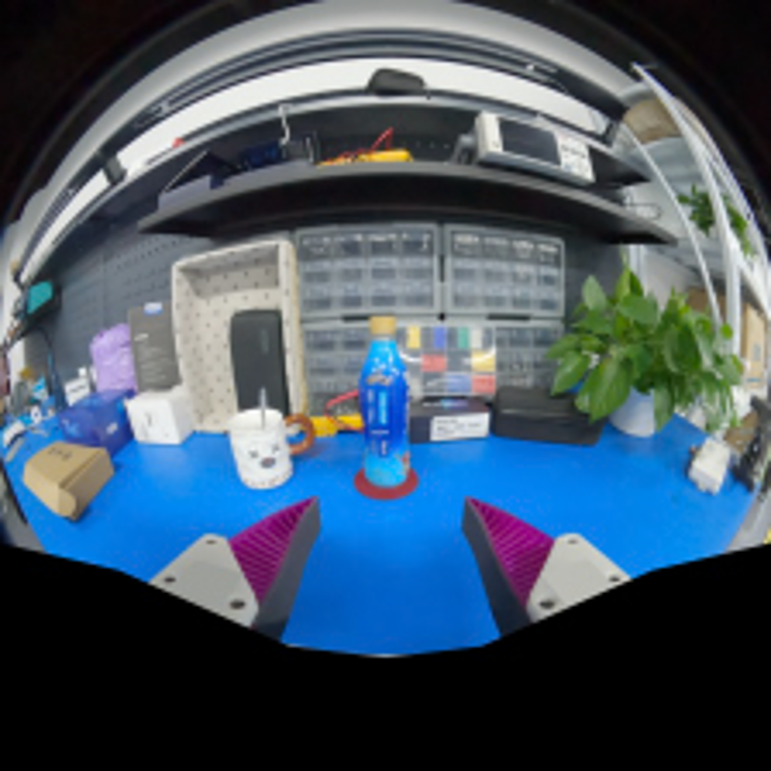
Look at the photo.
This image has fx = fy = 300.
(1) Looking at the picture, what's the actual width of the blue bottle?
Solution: about 0.06 m
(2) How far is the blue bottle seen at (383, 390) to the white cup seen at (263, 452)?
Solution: about 0.18 m
